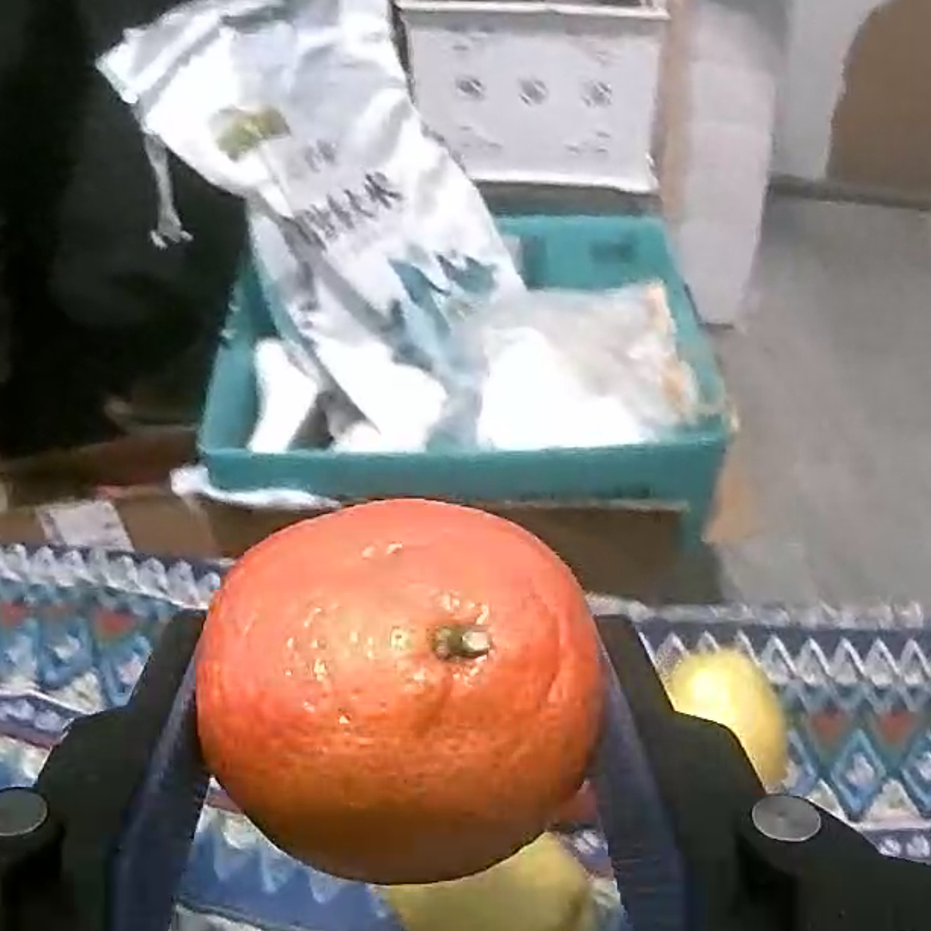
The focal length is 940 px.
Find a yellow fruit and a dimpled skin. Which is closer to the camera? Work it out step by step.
Yellow fruit: pixel (526, 907), depth ~ 30.8 cm
Dimpled skin: pixel (401, 681), depth ~ 8.7 cm
Compare the depths: 8.7 < 30.8
Answer: dimpled skin
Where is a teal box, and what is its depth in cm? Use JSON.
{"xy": [569, 249], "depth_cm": 78.3}
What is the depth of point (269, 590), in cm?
9.7
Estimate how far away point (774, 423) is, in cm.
112.4
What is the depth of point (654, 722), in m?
0.092
